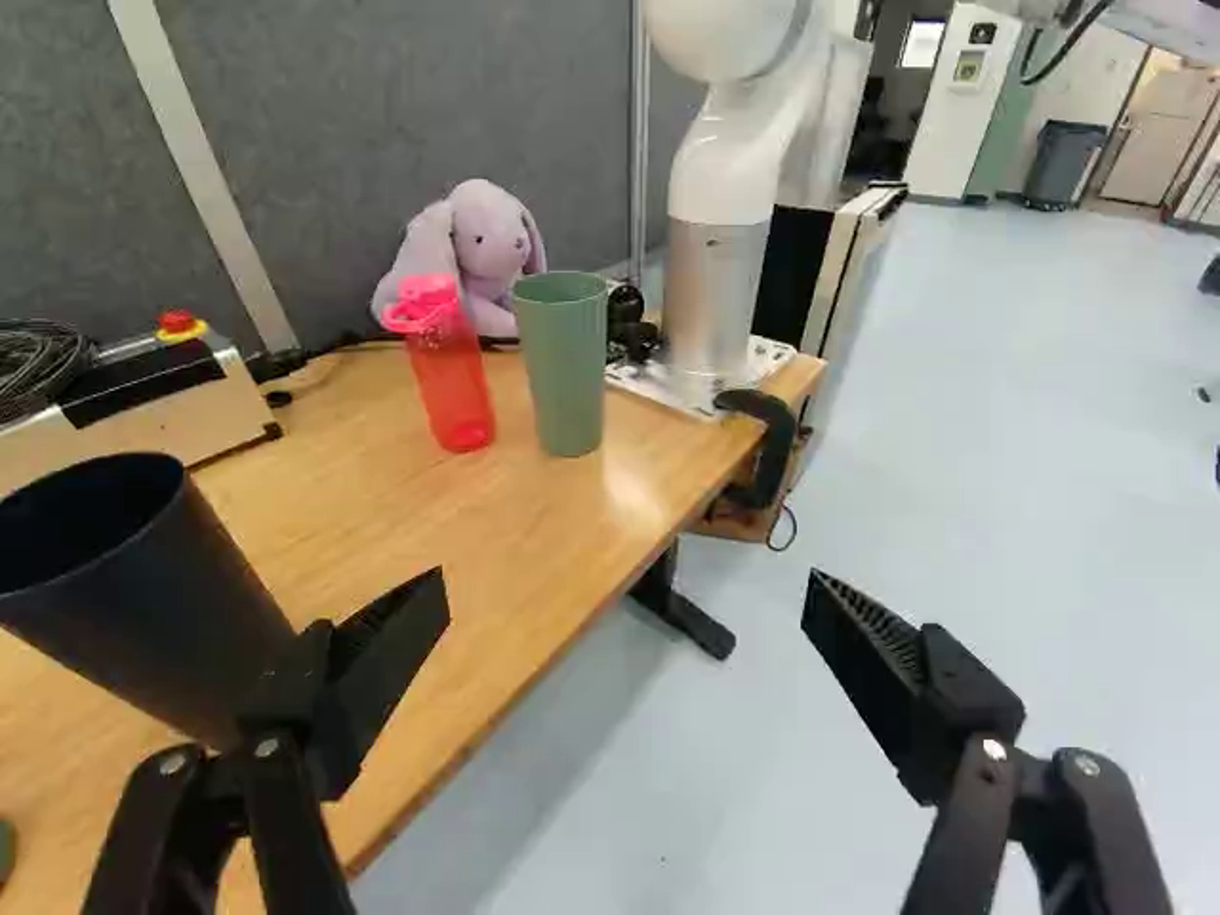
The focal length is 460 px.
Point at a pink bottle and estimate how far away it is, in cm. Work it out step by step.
Pixel: (429, 319)
Endpoints: (408, 276), (475, 449)
Apparent size = √((475 − 408)² + (449 − 276)²) = 186 px
Physical size ≈ 16.9 cm
Distance from the camera = focal length × physical size / apparent size = 460 × 16.9 / 186 = 41.8 cm
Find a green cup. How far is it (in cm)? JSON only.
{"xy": [561, 305], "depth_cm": 37.0}
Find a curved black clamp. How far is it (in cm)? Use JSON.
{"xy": [748, 401], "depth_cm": 51.2}
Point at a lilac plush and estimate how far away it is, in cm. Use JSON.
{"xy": [477, 237], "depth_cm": 57.3}
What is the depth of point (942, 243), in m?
3.924
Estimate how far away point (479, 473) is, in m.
0.458
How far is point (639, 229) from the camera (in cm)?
114.5
